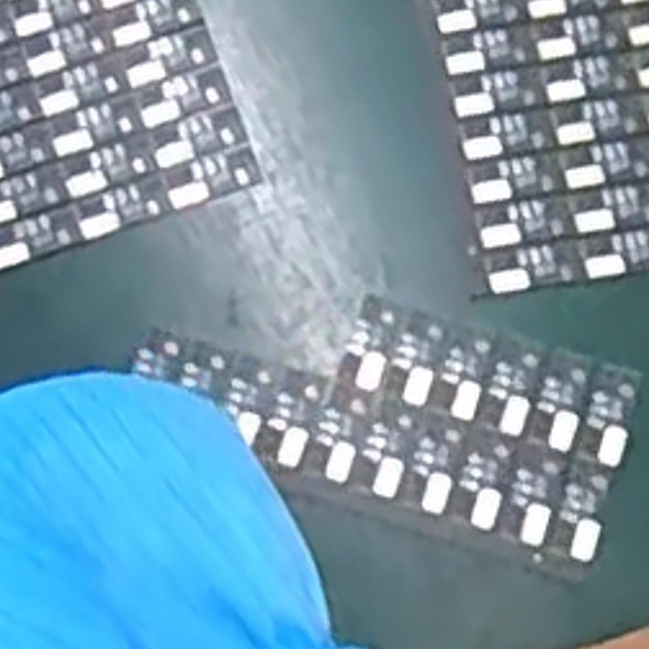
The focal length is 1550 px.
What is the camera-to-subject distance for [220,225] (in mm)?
330

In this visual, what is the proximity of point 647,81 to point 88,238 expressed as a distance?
4.93 inches

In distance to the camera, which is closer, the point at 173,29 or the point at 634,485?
the point at 634,485

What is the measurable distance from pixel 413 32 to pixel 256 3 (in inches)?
1.40

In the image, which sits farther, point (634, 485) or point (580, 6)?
point (580, 6)

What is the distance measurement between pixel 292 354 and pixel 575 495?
6.4cm

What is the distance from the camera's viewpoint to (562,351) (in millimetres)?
318

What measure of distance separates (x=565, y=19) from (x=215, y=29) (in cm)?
7.7

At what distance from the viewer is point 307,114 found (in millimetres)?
337

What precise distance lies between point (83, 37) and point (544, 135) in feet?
0.34

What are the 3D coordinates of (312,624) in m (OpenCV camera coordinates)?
(-0.002, 0.052, 0.265)

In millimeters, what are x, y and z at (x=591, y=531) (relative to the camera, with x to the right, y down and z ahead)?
(53, 41, 307)

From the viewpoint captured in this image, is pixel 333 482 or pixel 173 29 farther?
pixel 173 29

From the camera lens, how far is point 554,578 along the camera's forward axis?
12.00 inches

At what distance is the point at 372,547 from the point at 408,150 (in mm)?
86

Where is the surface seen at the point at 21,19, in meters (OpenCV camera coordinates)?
(-0.067, -0.068, 0.345)

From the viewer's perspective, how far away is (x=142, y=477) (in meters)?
0.27

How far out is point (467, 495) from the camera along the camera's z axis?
31.0 cm

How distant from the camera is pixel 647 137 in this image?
13.08 inches

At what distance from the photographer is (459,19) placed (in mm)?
342

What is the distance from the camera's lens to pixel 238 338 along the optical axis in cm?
32.1
